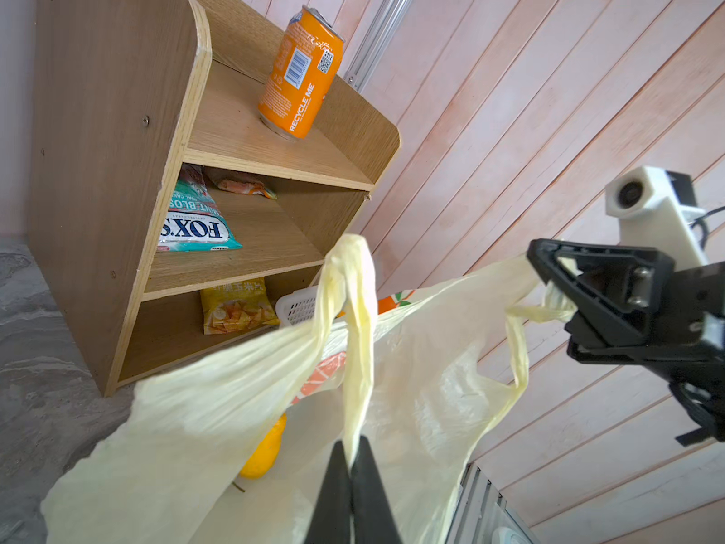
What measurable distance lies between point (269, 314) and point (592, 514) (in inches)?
27.25

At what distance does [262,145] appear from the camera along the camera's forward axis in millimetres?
316

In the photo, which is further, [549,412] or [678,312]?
[549,412]

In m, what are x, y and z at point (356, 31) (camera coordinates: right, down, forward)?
(-0.014, -0.458, 0.637)

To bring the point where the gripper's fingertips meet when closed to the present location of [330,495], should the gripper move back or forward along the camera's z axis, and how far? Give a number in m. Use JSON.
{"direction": "back", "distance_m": 0.024}

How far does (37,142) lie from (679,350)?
61.8 cm

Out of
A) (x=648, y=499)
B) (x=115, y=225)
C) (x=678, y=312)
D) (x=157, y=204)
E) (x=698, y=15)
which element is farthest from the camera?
(x=648, y=499)

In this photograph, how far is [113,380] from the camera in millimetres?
346

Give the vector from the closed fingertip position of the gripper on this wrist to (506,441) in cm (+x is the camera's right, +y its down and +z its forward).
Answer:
(30.3, 27.7, 54.5)

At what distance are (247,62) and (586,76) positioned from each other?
0.542 m

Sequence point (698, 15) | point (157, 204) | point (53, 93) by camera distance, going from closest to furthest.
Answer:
point (157, 204) → point (53, 93) → point (698, 15)

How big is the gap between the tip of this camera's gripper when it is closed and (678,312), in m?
0.227

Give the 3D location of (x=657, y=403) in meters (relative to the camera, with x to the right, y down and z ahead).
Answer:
(0.479, 0.200, 0.512)

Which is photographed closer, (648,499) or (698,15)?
(698,15)

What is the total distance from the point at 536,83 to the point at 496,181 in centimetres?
15.8

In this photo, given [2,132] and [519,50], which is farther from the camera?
[519,50]

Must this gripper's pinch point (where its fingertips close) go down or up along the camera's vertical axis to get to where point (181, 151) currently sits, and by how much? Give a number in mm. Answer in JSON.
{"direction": "up", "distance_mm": 136}

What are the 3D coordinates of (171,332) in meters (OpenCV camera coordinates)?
(-0.287, 0.086, 0.442)

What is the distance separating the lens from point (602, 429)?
0.553 m

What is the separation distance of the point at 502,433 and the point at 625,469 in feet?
0.635

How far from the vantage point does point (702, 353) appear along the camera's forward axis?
0.575ft

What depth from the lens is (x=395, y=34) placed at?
0.661 metres

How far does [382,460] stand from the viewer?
0.560 feet

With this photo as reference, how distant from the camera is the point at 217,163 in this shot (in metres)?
0.250

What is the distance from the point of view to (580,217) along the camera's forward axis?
542 millimetres

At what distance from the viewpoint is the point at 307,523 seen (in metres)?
0.171

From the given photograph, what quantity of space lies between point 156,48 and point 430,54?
1.882 feet
